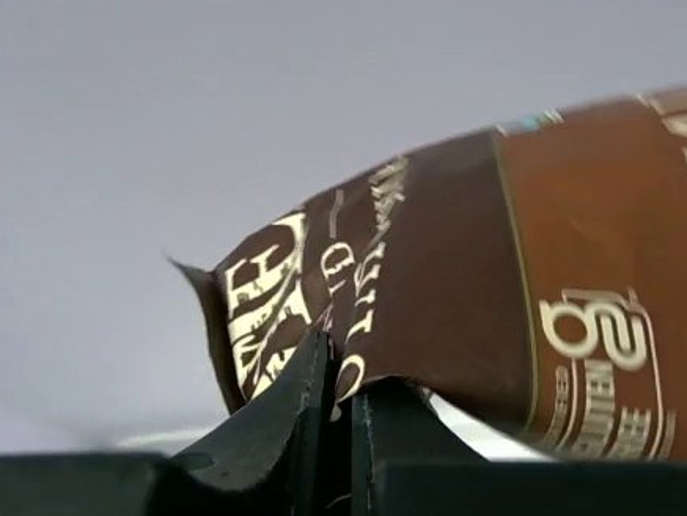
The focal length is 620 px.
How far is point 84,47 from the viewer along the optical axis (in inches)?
13.03

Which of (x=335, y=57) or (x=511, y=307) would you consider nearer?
(x=511, y=307)

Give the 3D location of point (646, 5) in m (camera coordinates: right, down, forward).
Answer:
(0.128, -0.107, 0.255)

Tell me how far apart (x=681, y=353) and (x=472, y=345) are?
3.8 centimetres

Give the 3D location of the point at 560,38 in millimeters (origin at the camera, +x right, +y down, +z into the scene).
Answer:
(98, -99, 275)

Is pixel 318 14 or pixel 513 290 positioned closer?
pixel 513 290

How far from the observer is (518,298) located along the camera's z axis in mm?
113

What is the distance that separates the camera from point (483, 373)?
4.24 inches

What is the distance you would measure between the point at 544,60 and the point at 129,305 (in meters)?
0.409

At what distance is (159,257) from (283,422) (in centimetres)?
40.9

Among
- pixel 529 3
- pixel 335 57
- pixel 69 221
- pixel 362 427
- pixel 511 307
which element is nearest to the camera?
pixel 362 427

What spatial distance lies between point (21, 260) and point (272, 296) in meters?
0.435

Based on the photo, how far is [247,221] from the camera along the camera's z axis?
0.424 meters

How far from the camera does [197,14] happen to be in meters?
0.305

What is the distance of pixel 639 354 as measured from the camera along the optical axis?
10.8cm

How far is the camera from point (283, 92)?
0.335 m

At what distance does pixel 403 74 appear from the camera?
309 mm

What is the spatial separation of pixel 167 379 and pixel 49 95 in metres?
0.396

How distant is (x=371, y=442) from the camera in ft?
0.263

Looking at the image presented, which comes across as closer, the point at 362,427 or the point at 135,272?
the point at 362,427

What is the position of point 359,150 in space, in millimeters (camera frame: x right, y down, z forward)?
(9, -61, 353)

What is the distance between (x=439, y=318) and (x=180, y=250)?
1.227 feet

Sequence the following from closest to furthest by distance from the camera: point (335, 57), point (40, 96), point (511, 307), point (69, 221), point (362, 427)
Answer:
point (362, 427), point (511, 307), point (335, 57), point (40, 96), point (69, 221)
